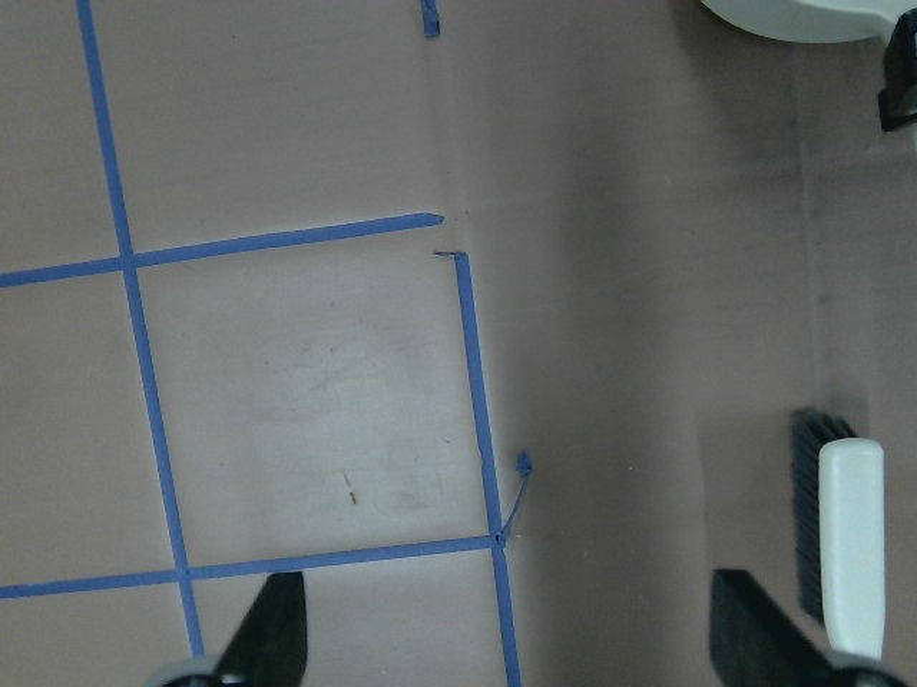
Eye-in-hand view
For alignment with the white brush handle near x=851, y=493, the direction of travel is right.
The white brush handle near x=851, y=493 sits 0.419 m from the camera.
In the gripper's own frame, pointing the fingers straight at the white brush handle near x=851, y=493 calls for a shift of 0.231 m right and 0.064 m down.
